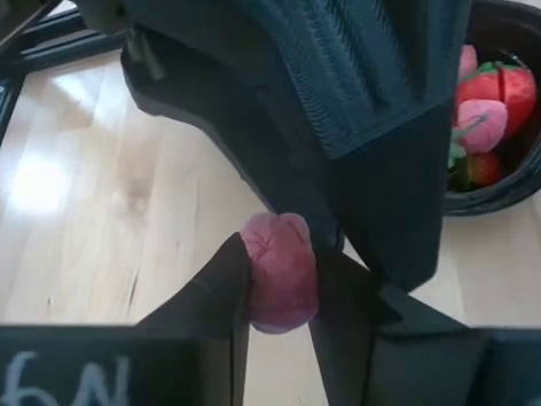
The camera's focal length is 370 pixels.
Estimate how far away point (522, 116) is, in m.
0.226
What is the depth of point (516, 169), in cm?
20.5
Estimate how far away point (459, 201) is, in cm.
20.5
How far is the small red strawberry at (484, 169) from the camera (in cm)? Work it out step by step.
Real size ≈ 2.0 cm
Edge pixels: (468, 172), (500, 167)
Apparent size = √((500 − 468)² + (172 − 167)²) = 32 px
Depth = focal length × real size / apparent size = 370 × 2.0 / 32 = 23.1 cm
